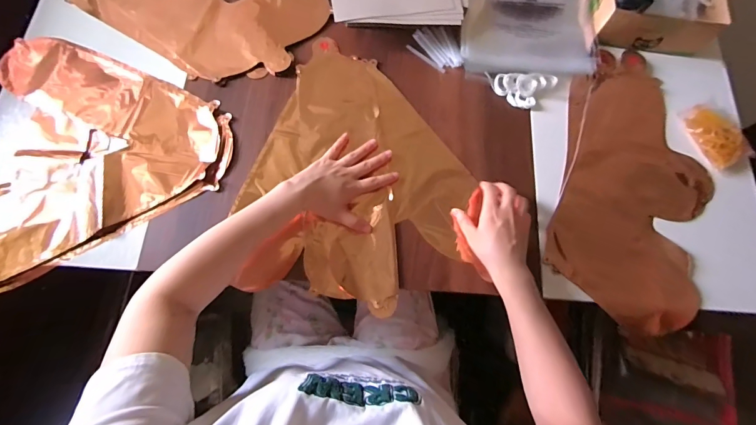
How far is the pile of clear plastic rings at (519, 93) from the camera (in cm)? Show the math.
Opposite edges: (488, 80), (558, 80)
Physical size ≈ 11.5 cm
Apparent size = 558 - 488 = 70 px
Focal length ≈ 360 px
Depth = focal length × physical size / apparent size = 360 × 11.5 / 70 = 59.1 cm
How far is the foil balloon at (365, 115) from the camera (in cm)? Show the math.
Opposite edges: (364, 58), (256, 290)
Physical size ≈ 38.9 cm
Apparent size = √((364 - 256)² + (290 - 58)²) = 256 px
Depth = focal length × physical size / apparent size = 360 × 38.9 / 256 = 54.7 cm
